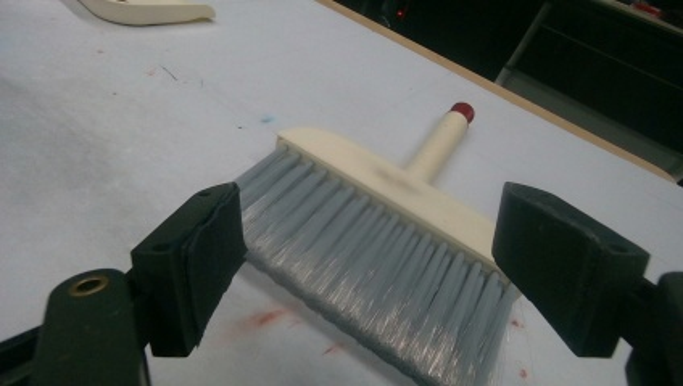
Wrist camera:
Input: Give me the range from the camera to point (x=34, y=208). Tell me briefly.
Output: The depth of point (x=34, y=208) is 0.157 meters.
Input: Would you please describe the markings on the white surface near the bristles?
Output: There are reddish smudges and small spots on the white surface near the bristles.
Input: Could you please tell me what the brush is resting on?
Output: The brush is resting on a white tabletop.
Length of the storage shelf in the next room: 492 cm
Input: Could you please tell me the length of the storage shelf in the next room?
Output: The storage shelf in the next room is 492 cm long.
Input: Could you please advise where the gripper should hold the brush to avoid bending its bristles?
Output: By its handle
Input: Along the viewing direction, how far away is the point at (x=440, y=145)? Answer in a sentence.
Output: Along the camera's viewing axis, the point at (x=440, y=145) is 0.256 meters out.
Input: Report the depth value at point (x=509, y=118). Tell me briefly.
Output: Looking through the camera, point (x=509, y=118) is about 0.369 meters away.
